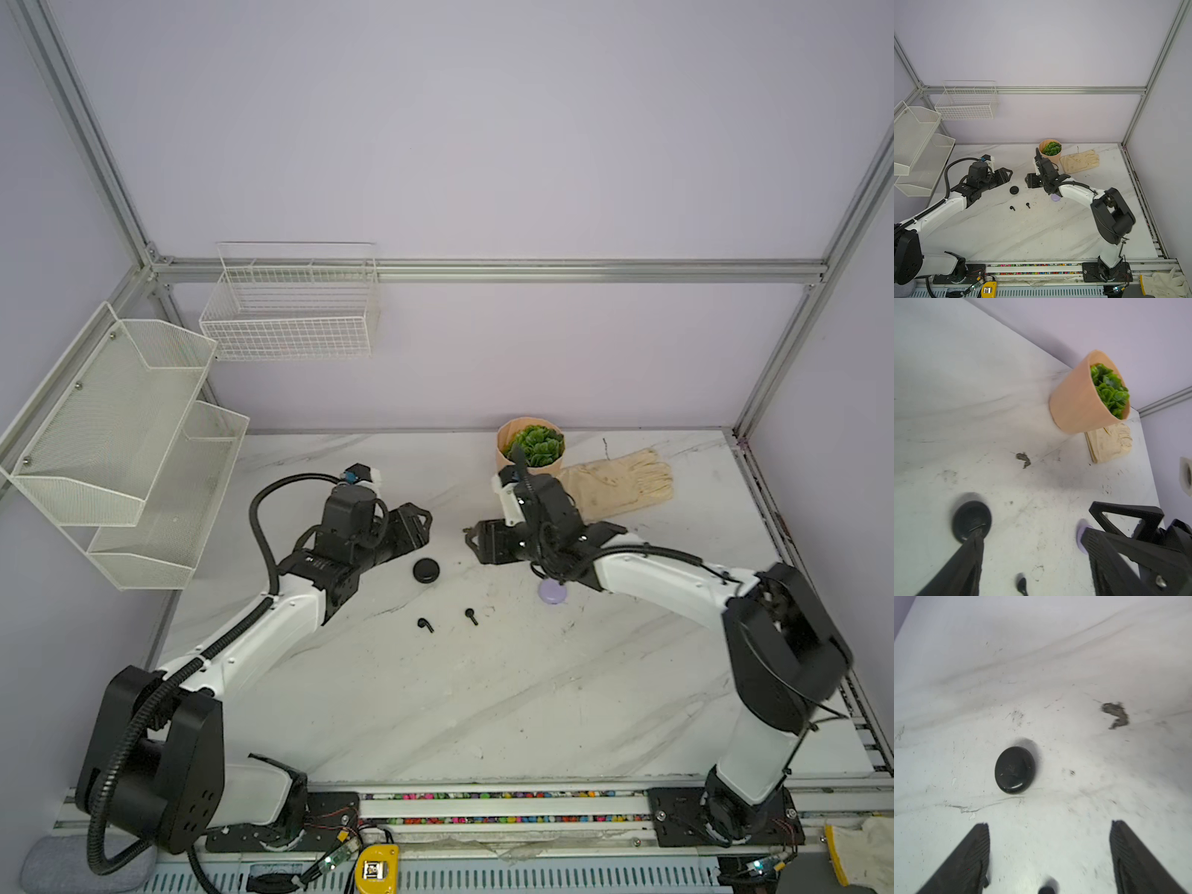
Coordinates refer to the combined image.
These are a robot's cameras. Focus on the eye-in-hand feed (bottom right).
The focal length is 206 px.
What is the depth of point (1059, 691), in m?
0.252
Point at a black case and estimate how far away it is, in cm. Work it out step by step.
Location: (1015, 769)
Opposite edges: (994, 770), (1036, 770)
Size in the image = 1036 - 994 = 42 px
Actual size ≈ 4.9 cm
Distance = focal length · actual size / size in the image = 206 · 4.9 / 42 = 24.0 cm
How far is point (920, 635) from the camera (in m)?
0.434
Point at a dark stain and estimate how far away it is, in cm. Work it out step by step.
Location: (1116, 713)
Opposite edges: (1110, 702), (1120, 726)
Size in the image = √((1120 - 1110)² + (726 - 702)²) = 26 px
Actual size ≈ 2.6 cm
Distance = focal length · actual size / size in the image = 206 · 2.6 / 26 = 20.6 cm
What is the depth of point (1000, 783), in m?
0.229
